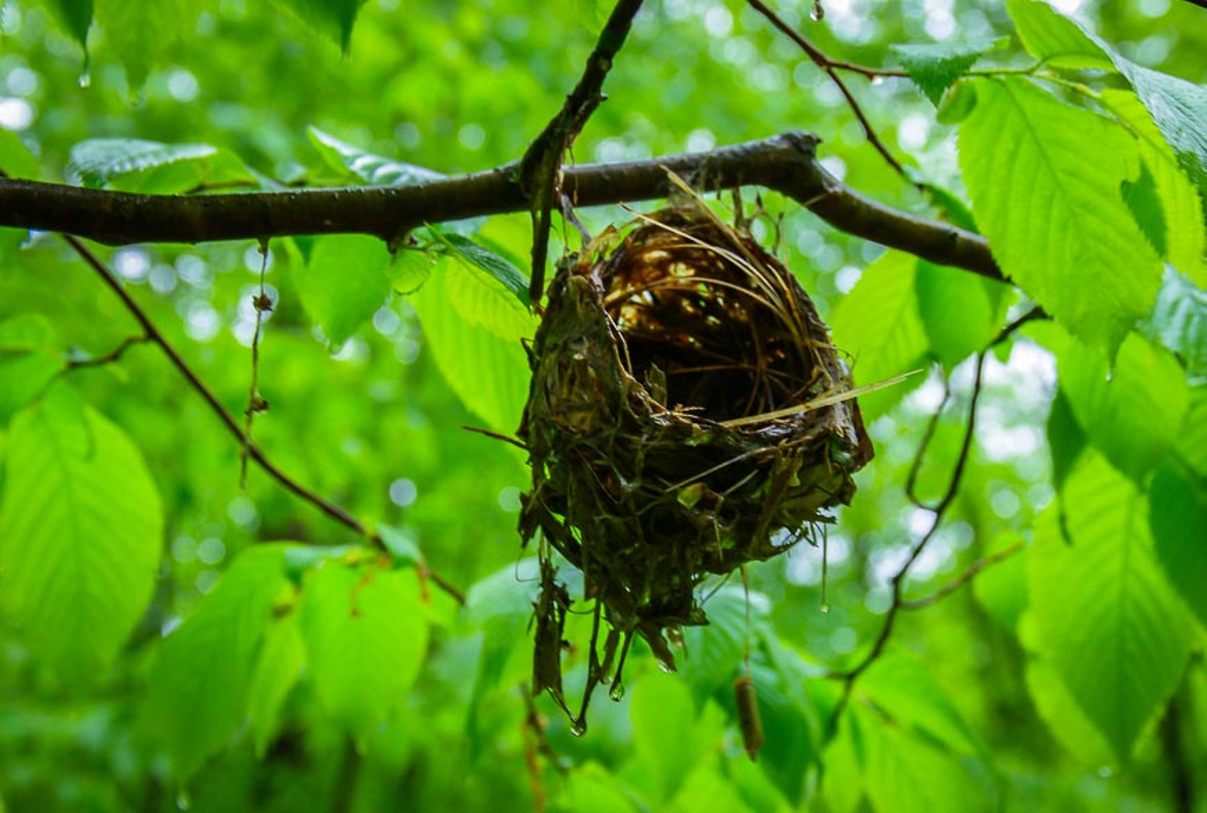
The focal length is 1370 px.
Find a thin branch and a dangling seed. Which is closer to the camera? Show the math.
Thin branch: pixel (235, 423), depth: about 35.4 cm
Dangling seed: pixel (749, 716), depth: about 30.3 cm
Comparison: 30.3 < 35.4
Answer: dangling seed
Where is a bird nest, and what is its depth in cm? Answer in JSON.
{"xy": [676, 429], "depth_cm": 24.9}
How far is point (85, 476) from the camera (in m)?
0.34
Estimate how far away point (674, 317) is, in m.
0.30
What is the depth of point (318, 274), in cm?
29.9
